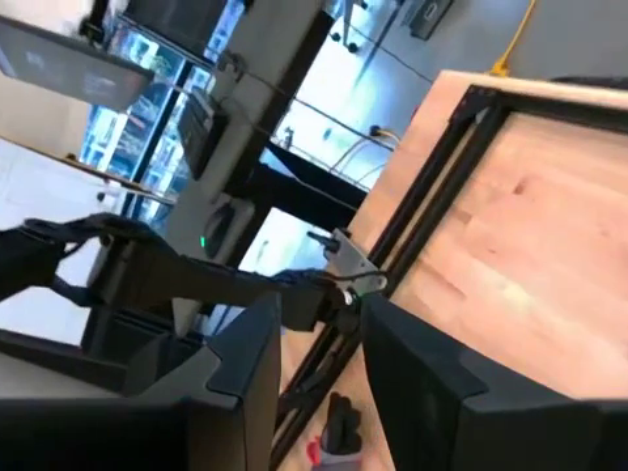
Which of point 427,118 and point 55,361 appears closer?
point 427,118

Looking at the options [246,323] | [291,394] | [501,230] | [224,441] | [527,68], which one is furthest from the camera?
[527,68]

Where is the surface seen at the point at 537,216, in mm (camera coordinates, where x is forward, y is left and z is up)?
(497, -252, 21)

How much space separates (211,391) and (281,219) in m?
0.900

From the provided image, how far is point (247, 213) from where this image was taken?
2.908ft

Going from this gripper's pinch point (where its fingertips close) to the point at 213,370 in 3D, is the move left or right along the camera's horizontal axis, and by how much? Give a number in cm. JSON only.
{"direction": "left", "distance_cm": 1.8}

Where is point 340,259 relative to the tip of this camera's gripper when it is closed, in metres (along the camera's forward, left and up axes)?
(0.618, -0.042, -0.023)

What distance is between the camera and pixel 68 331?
241.5 centimetres

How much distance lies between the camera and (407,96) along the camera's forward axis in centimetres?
218.9

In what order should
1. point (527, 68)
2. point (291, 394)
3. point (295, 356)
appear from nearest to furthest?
1. point (291, 394)
2. point (295, 356)
3. point (527, 68)

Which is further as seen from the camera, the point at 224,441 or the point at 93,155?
the point at 93,155

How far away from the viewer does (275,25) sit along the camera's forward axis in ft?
2.907

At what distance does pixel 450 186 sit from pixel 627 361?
0.297m

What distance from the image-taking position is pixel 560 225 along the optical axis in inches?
18.56

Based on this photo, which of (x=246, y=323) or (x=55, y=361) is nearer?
(x=246, y=323)

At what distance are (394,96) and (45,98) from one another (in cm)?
233.6

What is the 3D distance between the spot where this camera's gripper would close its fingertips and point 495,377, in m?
0.051

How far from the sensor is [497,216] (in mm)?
540

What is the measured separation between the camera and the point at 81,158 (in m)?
2.976

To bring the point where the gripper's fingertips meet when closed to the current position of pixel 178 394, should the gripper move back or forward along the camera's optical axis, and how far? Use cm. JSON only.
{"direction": "back", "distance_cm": 5.4}

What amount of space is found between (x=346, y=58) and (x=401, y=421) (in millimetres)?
3103

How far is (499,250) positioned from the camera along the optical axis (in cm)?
52.2

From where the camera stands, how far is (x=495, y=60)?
177.7 centimetres

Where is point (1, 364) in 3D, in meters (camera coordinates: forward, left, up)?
(2.663, 2.103, -0.869)

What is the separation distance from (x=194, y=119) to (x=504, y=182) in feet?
2.522

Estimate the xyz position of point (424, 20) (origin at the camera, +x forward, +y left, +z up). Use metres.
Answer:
(2.248, -0.573, 1.126)

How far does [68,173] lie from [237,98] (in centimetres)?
241.8
